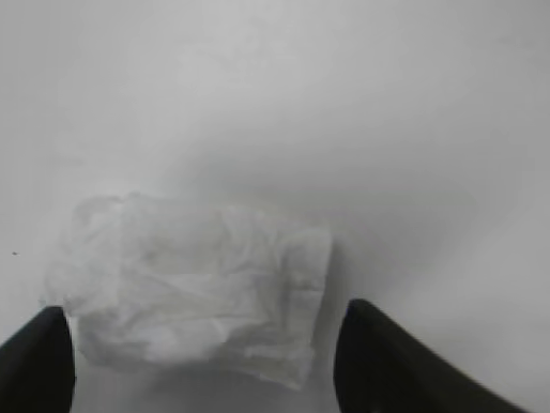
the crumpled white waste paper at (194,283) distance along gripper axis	0.6 inches
